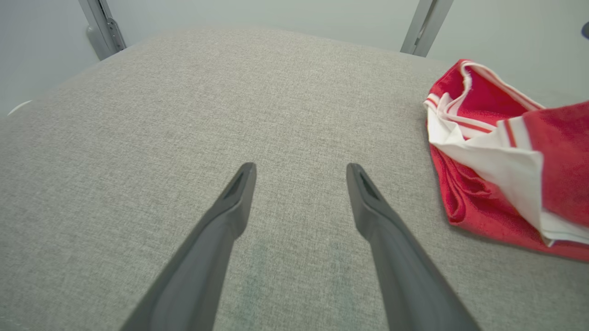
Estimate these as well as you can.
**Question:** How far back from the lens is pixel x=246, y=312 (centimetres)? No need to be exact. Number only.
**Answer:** 12

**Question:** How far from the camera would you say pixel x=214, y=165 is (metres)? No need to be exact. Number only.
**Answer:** 0.18

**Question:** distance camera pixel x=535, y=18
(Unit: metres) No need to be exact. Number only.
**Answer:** 0.52

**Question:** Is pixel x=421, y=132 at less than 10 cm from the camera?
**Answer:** nope

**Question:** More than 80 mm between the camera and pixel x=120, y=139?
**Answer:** yep

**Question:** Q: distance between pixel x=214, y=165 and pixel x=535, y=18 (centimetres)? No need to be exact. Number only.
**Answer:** 84

